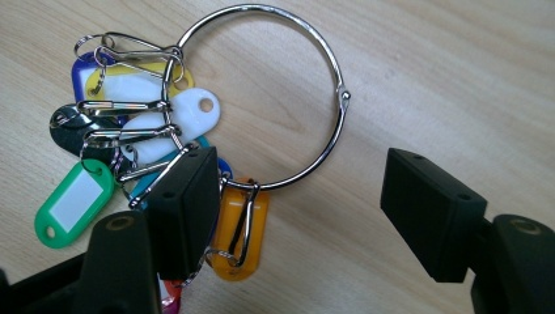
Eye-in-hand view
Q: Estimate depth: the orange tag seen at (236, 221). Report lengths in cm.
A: Roughly 12.9 centimetres from the viewpoint.
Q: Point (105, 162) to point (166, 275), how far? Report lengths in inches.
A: 2.9 inches or so.
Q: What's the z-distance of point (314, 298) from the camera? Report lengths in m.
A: 0.134 metres from the camera.
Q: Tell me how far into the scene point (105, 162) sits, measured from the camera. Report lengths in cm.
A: Approximately 12.2 centimetres.
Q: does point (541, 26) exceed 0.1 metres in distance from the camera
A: yes
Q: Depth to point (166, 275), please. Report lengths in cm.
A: 7.3 centimetres.
